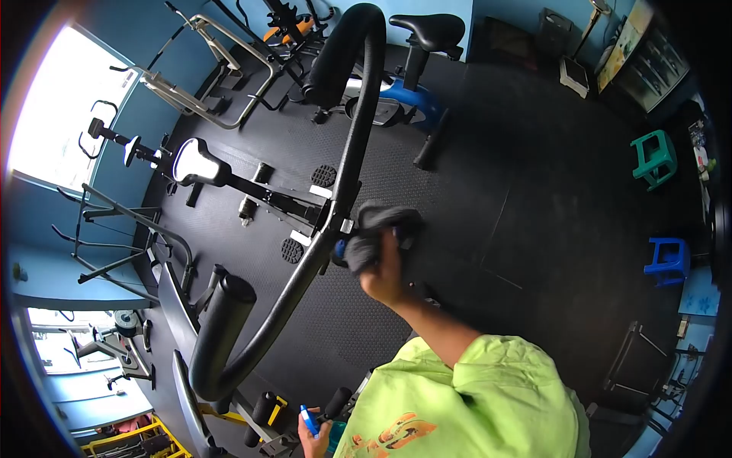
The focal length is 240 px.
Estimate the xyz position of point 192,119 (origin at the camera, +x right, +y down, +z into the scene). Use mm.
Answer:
(-1938, -1244, 1839)

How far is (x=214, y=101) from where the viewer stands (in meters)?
1.659

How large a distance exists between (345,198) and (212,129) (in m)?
2.139

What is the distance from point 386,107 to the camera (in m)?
1.000

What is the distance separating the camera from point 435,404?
21.4cm

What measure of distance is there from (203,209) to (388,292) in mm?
1898

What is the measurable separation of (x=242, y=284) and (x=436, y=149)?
1.336m

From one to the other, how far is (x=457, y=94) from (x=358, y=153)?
134.0cm

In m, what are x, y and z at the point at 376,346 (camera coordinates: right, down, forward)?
(0.049, 0.654, 1.228)

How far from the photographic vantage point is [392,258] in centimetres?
35.1

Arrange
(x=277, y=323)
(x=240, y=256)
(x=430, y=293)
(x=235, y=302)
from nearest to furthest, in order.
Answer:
(x=235, y=302) → (x=277, y=323) → (x=430, y=293) → (x=240, y=256)

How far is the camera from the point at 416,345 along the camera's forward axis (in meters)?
0.490

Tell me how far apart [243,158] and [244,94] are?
0.706 m

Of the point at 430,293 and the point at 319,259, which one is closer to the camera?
the point at 319,259

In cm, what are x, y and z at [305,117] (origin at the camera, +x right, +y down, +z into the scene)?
(-44.7, -82.6, 151.1)

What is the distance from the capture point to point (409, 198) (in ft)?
4.240

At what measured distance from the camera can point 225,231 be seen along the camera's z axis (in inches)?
59.88

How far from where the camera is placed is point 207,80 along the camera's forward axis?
175.4 cm

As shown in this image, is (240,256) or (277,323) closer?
(277,323)

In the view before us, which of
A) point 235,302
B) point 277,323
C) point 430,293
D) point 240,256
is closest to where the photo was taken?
point 235,302

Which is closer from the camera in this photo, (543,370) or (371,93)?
(543,370)

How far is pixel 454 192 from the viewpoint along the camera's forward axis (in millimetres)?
1264

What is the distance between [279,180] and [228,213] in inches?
20.01
